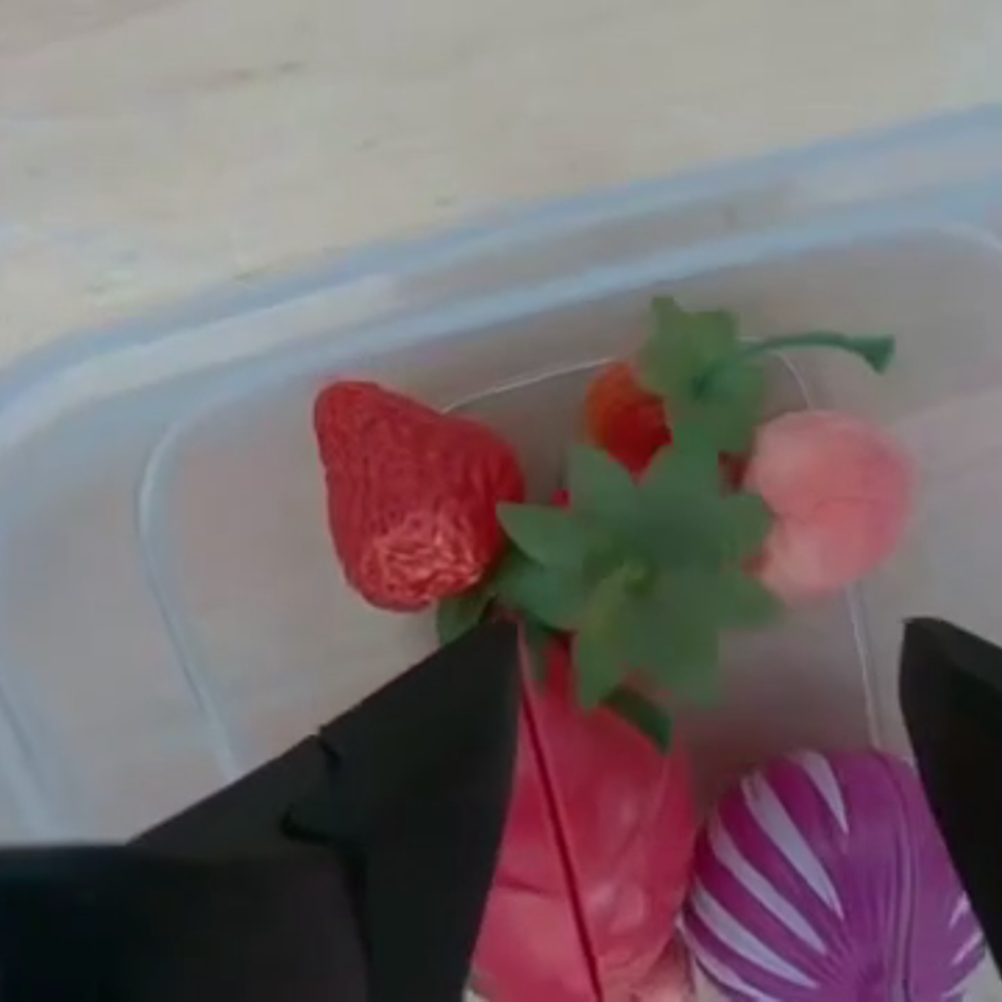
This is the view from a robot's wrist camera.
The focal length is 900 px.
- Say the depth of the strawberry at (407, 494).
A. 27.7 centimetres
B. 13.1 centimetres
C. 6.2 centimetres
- B
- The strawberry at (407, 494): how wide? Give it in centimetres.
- 2.9 centimetres
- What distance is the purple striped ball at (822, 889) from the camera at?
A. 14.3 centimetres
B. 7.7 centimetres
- A
